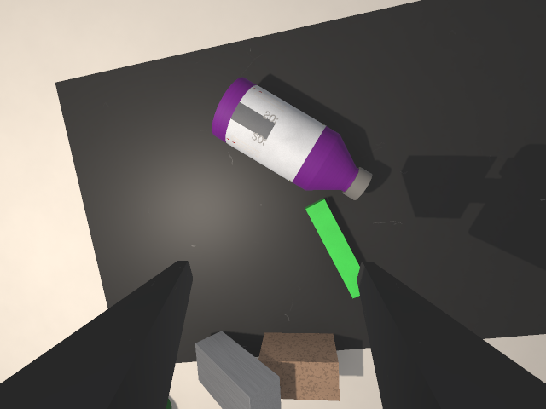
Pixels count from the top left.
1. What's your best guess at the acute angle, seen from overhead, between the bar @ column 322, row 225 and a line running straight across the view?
about 62°
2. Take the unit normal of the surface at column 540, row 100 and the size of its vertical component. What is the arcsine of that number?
about 90°
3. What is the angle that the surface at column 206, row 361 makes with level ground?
about 43°
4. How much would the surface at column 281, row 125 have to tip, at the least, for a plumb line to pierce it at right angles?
about 14°
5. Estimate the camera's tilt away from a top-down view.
about 9°
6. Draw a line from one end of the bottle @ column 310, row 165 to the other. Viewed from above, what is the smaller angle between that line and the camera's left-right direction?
about 31°
